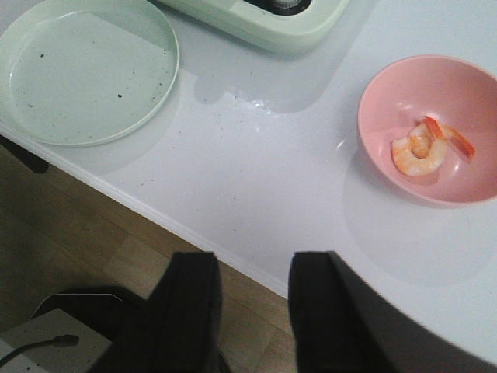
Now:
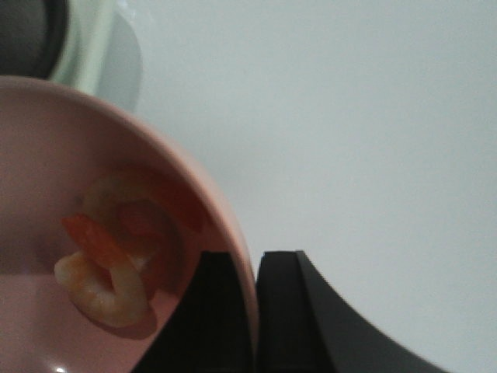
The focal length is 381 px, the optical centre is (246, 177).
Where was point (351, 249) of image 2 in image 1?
out of view
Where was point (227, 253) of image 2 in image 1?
on the gripper
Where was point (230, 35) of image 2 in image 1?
out of view
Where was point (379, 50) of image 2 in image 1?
out of view
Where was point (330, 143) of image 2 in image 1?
out of view
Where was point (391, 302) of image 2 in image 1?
out of view
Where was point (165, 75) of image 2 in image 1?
out of view
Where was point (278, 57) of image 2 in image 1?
out of view
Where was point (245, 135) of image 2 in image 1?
[465, 21]
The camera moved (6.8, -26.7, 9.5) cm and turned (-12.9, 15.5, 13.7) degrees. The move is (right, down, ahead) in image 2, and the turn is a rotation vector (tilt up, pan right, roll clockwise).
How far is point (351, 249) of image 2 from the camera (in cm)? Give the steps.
Same point in image 1: out of view, so can't triangulate
Depth ≈ 31.3 cm
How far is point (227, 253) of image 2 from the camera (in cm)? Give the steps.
Same point in image 1: it moves with the camera, so can't triangulate
Depth ≈ 11.0 cm
